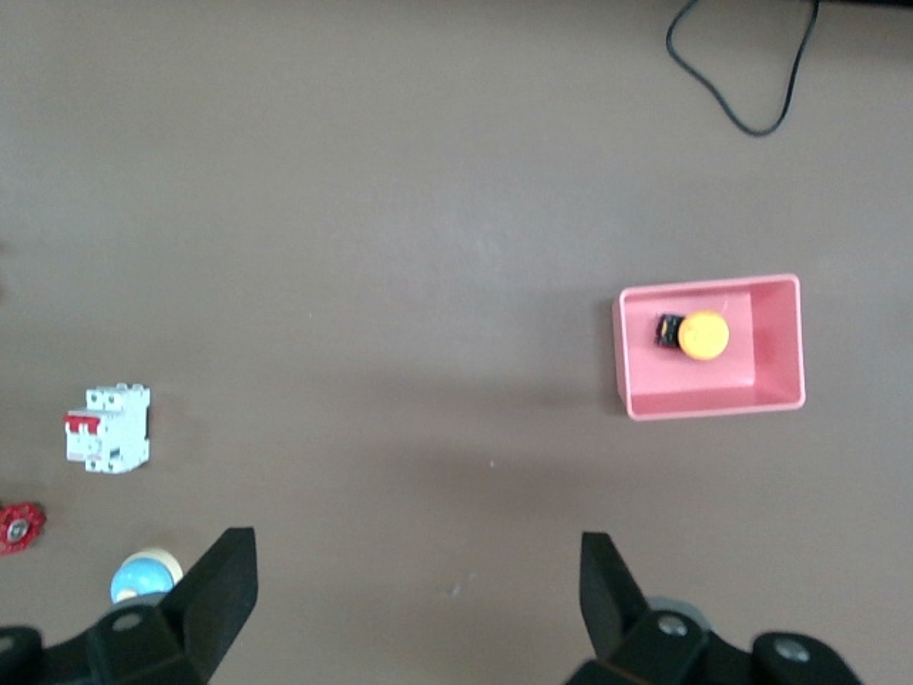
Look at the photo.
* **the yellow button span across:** 3.9 cm.
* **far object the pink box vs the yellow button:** The pink box.
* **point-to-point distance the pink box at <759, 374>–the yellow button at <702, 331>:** 12.1 cm.
